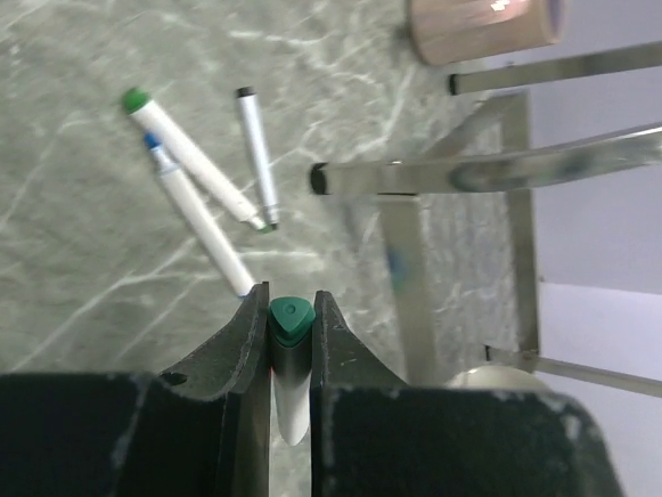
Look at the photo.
What's the z-distance of the spot at pixel 1,331 from the camera?
[A] 17cm
[B] 7cm
[C] 11cm
A
Compare the depth of the spot at pixel 634,164 and the spot at pixel 223,441; which is closer to the camera?
[A] the spot at pixel 634,164
[B] the spot at pixel 223,441
B
From where the camera stands, is the spot at pixel 230,78 or the spot at pixel 434,55 closer?
[A] the spot at pixel 434,55
[B] the spot at pixel 230,78
B
Measure the straight-line distance from the spot at pixel 1,331 to the spot at pixel 434,55.
[A] 41cm
[B] 21cm
A
Give the depth of the spot at pixel 351,3 relative to the camera.
[A] 34cm
[B] 23cm
A
What is the distance between the spot at pixel 634,164 and the spot at pixel 351,3, measured point to point?
[A] 23cm
[B] 32cm
[C] 16cm
A
